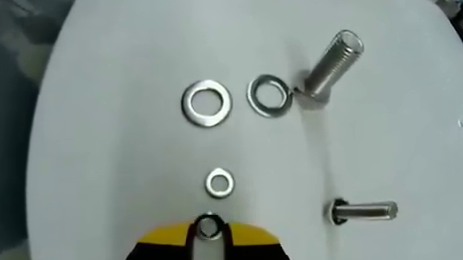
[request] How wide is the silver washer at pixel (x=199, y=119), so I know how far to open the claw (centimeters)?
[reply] 3.5 centimeters
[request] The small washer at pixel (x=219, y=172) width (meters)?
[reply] 0.019 meters
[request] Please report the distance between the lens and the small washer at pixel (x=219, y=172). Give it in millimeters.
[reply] 133 millimeters
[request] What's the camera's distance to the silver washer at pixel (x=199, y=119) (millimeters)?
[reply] 144 millimeters
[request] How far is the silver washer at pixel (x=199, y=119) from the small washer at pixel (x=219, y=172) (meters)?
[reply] 0.038 meters
